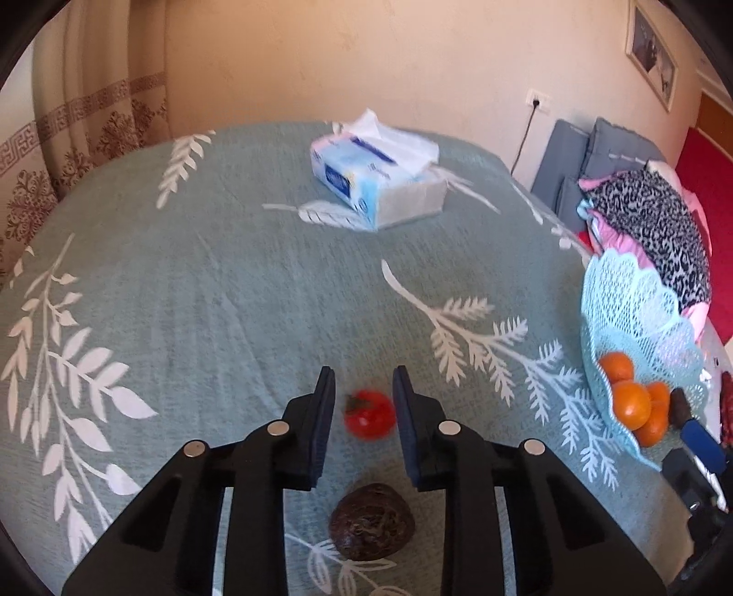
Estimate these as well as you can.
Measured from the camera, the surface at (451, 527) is 0.046 m away.
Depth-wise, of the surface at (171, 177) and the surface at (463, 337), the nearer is the surface at (463, 337).
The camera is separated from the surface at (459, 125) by 0.963 m.
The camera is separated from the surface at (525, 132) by 1.015 m.
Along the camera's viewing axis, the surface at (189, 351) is 0.152 m out.
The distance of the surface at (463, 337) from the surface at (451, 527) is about 0.153 m.
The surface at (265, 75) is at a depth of 0.663 m.
